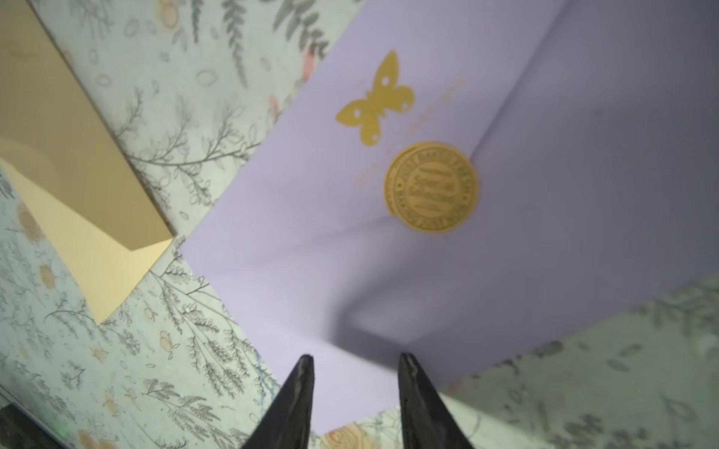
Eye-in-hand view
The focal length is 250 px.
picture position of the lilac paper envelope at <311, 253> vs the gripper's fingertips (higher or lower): Higher.
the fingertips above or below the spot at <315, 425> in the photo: Above.
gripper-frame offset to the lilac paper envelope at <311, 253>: Left 1.9 centimeters / up 3.3 centimeters / forward 2.3 centimeters.
